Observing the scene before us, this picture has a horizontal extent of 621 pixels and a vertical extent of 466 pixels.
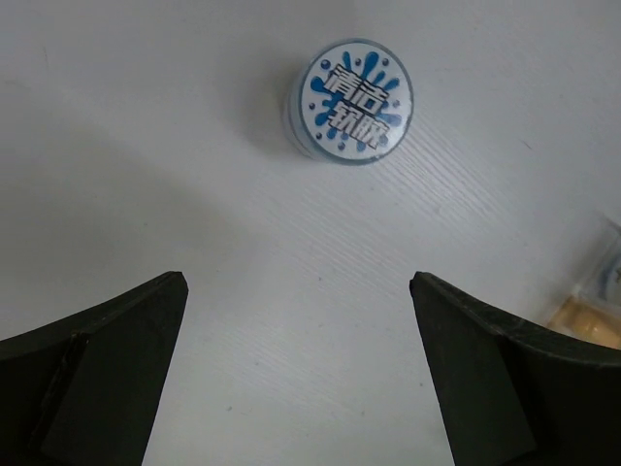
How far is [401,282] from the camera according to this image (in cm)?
30.3

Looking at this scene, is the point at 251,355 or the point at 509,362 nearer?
the point at 509,362

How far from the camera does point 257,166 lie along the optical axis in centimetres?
26.3

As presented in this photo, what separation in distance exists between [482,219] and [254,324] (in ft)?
0.649

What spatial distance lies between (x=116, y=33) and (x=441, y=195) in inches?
9.69

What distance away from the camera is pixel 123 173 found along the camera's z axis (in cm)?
25.0

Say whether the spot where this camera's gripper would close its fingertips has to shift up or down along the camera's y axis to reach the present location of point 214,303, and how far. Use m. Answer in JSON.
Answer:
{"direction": "down", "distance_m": 0.032}

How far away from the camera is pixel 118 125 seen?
0.243 metres

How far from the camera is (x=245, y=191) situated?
0.872 ft

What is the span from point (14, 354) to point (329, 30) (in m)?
0.250

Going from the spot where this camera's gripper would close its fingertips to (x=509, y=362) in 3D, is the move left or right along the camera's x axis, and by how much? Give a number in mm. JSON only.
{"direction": "right", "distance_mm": 47}

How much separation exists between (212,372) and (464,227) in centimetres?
22.8

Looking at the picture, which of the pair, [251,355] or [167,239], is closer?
[167,239]

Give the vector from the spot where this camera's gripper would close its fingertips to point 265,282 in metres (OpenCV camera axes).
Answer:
(-0.030, 0.017, 0.134)

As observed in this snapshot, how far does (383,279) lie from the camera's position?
11.79 inches

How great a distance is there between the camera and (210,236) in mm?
269

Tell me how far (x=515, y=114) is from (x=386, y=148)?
0.148m

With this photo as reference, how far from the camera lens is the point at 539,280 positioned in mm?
326

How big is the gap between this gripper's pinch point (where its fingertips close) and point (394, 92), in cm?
11.5

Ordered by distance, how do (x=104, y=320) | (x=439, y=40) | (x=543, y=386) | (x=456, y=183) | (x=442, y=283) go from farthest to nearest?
(x=456, y=183) > (x=439, y=40) > (x=442, y=283) > (x=104, y=320) > (x=543, y=386)

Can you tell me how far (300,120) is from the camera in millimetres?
194

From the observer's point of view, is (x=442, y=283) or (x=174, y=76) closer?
(x=442, y=283)

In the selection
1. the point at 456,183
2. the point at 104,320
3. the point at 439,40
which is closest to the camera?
the point at 104,320

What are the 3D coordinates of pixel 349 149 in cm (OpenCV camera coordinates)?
(1.9, -4.7, 20.1)

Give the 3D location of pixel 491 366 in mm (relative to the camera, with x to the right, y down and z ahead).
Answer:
(41, 29, 86)

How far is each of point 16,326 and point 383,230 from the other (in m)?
0.270

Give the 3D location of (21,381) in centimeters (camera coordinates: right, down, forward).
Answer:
(-5.2, 2.5, 6.7)
